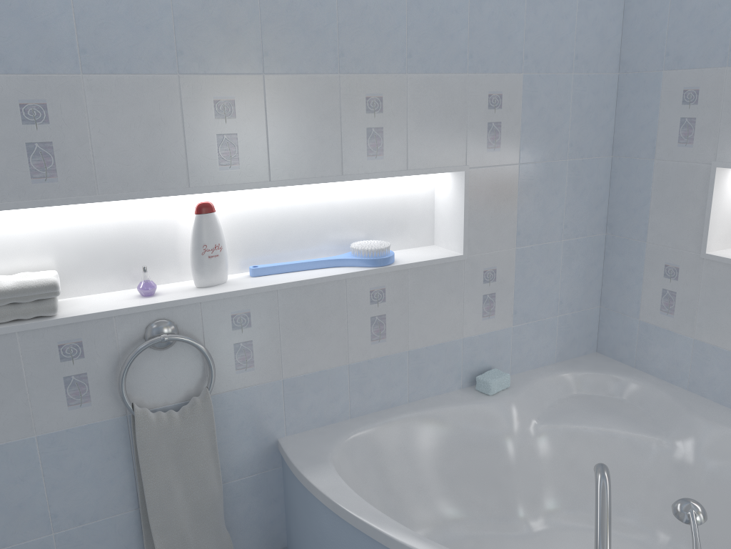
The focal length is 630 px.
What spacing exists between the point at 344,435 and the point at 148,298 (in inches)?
32.4

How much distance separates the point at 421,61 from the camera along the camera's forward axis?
7.05 feet

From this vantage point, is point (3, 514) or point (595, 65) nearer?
point (3, 514)

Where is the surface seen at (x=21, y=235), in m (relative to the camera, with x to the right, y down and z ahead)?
(-1.02, -0.12, 1.87)

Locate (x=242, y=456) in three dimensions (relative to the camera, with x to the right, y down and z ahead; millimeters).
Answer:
(-422, 622, 2168)

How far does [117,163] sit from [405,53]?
39.0 inches

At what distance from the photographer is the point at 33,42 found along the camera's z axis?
5.31 feet

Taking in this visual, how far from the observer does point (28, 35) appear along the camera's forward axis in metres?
1.61

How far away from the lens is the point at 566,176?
2.58m

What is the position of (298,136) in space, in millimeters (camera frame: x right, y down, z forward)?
(-212, -436, 2006)

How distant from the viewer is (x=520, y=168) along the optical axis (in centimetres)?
246

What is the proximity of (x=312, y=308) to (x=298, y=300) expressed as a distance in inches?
2.4

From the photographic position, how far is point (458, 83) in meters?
2.24

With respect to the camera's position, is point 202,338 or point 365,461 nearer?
point 202,338

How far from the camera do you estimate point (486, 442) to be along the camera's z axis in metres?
2.40

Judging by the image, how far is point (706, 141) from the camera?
2.29 meters

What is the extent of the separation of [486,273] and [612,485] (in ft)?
3.03

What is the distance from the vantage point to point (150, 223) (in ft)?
6.69

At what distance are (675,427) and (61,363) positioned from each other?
83.3 inches

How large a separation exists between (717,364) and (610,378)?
1.39 feet

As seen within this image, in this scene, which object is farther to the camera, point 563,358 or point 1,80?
point 563,358

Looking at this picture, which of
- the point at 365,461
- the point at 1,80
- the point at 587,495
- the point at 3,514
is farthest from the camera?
the point at 587,495

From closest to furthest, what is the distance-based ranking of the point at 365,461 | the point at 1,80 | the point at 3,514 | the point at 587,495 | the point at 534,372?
the point at 1,80, the point at 3,514, the point at 365,461, the point at 587,495, the point at 534,372
